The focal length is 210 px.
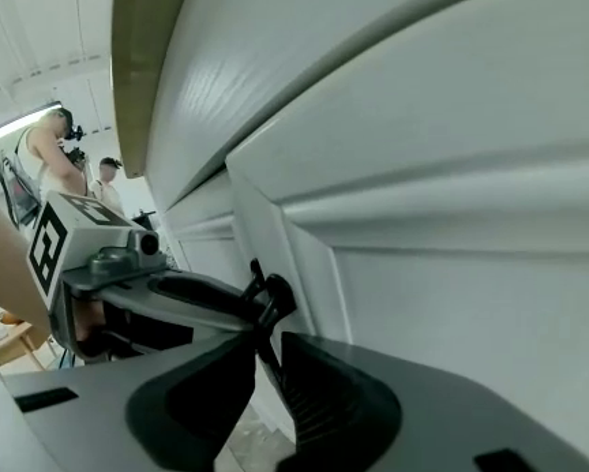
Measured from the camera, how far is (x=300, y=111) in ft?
0.216

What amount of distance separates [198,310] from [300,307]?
2.28 inches

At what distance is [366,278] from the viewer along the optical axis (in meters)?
0.069

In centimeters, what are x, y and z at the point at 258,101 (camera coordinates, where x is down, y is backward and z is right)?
(-5.0, -6.7, -1.2)

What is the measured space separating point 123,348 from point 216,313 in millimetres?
77

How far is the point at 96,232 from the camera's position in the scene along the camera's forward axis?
0.114 metres

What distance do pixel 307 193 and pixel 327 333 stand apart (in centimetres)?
7.3

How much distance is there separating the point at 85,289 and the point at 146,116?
0.762 ft

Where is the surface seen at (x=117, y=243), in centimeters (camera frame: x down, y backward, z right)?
(0.7, -13.8, -14.8)

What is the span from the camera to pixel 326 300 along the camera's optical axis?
0.080 meters

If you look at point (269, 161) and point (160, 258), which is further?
point (160, 258)

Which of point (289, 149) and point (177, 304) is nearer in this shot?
point (289, 149)

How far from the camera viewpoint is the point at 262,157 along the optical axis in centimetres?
9.5

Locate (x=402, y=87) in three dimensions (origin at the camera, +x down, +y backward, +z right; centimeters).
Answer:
(-3.6, -4.2, 2.8)

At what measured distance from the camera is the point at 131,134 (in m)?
0.224

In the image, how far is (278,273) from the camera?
0.109 meters

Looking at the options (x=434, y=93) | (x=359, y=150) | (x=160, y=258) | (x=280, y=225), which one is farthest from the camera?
(x=160, y=258)

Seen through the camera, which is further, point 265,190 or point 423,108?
point 265,190

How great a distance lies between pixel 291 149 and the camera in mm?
77

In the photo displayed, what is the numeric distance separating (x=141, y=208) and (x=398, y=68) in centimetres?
434.8

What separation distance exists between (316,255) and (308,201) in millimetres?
21

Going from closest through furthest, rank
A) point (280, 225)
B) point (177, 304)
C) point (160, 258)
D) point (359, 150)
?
1. point (359, 150)
2. point (280, 225)
3. point (177, 304)
4. point (160, 258)

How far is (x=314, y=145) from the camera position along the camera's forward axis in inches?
2.88
